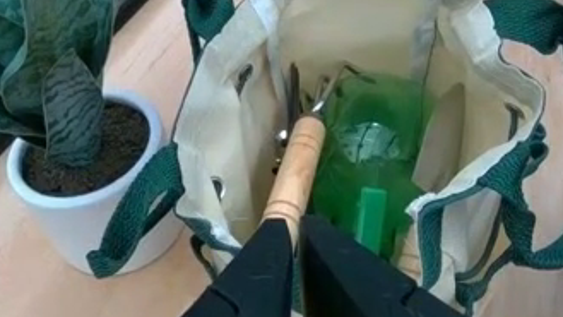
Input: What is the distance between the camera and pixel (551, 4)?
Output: Measured from the camera, pixel (551, 4) is 25.2 cm away.
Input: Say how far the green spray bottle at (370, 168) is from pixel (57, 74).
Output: The straight-line distance between the green spray bottle at (370, 168) and pixel (57, 74) is 15.8 cm.
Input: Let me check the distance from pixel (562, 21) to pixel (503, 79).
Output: Taking depth into account, pixel (562, 21) and pixel (503, 79) are 4.6 cm apart.
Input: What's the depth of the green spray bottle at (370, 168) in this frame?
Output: The camera depth at the green spray bottle at (370, 168) is 28.6 cm.
